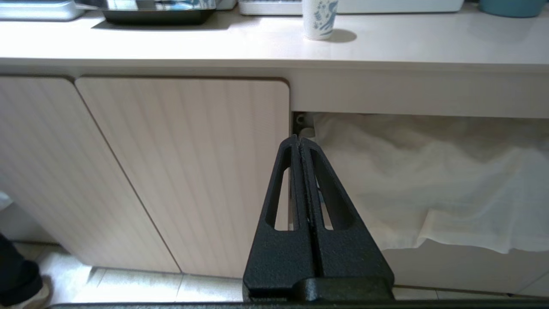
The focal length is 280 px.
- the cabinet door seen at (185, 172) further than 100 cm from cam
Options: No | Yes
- No
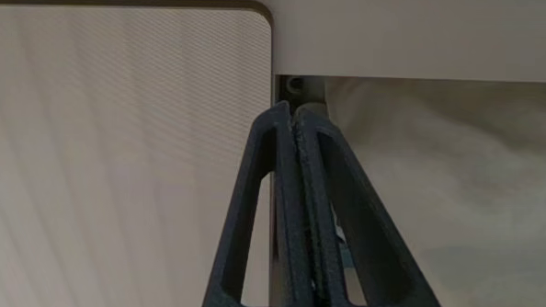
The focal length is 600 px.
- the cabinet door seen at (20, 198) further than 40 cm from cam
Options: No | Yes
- Yes
